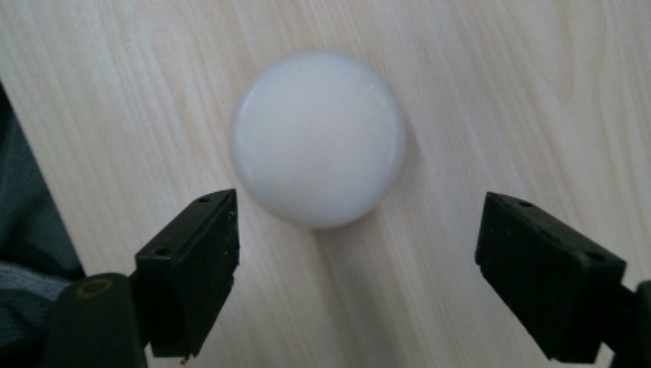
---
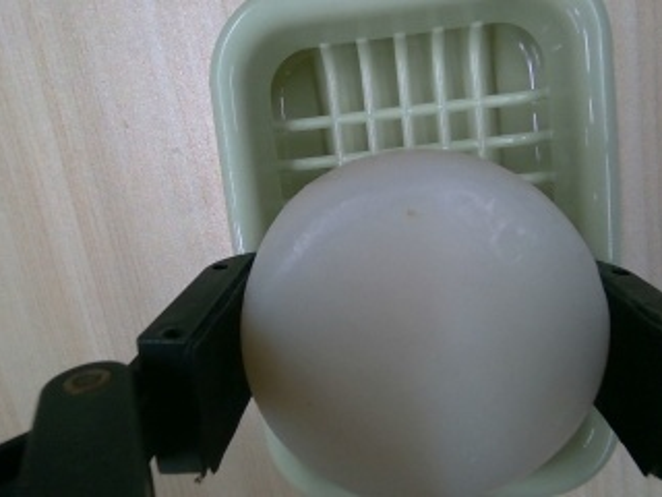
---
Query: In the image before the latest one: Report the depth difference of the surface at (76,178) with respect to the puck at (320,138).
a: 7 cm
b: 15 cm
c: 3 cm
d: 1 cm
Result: c: 3 cm
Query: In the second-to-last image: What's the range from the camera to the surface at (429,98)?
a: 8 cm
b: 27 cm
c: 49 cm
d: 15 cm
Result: d: 15 cm
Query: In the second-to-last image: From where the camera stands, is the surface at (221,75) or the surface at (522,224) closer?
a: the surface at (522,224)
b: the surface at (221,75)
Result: a: the surface at (522,224)
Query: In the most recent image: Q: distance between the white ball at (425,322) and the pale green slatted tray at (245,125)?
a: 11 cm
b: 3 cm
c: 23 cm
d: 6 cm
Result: d: 6 cm
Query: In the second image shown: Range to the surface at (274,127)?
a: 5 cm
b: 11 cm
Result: b: 11 cm
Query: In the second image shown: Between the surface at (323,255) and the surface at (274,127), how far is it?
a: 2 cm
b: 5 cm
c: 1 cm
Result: b: 5 cm
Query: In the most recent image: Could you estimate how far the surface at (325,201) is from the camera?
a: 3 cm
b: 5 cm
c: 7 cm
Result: c: 7 cm
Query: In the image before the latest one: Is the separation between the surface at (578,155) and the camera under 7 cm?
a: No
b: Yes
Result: a: No
